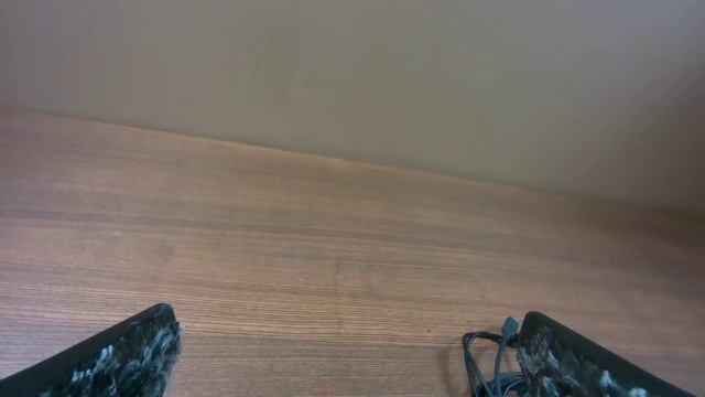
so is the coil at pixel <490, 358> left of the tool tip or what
No.
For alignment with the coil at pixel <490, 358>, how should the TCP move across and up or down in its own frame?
Right 125 mm / down 199 mm.
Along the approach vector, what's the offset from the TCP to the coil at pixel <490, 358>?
155 mm.
